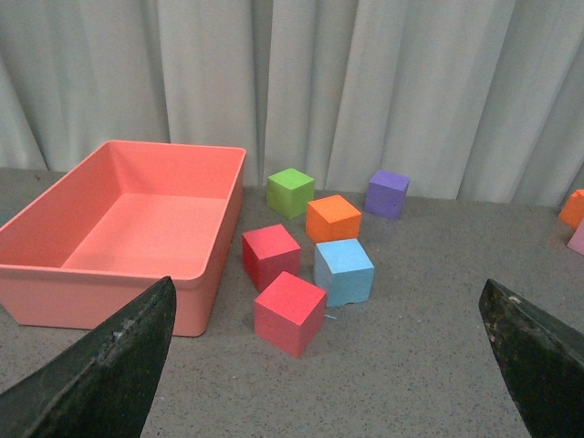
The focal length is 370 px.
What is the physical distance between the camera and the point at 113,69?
61.6 centimetres

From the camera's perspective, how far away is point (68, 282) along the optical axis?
365mm

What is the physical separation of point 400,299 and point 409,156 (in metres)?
0.320

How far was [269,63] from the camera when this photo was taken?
1.953 ft

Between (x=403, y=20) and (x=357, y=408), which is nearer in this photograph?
(x=357, y=408)

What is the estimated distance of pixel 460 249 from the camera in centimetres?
59.6

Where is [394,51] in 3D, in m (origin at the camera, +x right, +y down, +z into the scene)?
(0.166, -0.278, 0.582)

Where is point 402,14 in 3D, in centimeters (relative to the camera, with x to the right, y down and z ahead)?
(17.1, -32.3, 55.4)

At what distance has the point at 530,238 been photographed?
635mm

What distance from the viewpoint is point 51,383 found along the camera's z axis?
6.2cm

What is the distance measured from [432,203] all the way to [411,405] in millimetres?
447

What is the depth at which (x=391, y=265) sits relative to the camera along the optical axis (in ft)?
1.809

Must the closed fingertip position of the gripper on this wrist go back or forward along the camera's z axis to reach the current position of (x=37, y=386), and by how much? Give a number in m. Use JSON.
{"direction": "back", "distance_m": 0.040}

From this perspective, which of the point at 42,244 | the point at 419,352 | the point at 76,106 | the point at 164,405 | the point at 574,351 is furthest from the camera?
the point at 76,106

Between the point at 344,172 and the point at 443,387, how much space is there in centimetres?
42.9

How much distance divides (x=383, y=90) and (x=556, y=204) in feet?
1.439

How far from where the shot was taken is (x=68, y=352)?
0.227 feet

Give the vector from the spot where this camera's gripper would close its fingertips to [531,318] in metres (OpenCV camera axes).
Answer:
(0.044, 0.003, -0.021)

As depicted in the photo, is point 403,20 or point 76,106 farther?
point 76,106

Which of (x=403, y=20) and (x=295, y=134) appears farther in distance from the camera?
(x=295, y=134)

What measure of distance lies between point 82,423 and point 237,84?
629mm

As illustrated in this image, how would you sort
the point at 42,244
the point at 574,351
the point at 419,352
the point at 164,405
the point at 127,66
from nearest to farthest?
1. the point at 574,351
2. the point at 164,405
3. the point at 419,352
4. the point at 42,244
5. the point at 127,66

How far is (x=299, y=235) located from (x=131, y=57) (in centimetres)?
41.6

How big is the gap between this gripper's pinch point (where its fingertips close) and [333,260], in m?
0.358

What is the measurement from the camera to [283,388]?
14.75 inches

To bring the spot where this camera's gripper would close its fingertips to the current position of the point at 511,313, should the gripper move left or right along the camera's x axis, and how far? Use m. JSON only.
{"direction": "right", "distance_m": 0.042}

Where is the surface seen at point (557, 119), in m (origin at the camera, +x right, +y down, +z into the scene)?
(0.481, -0.188, 0.650)
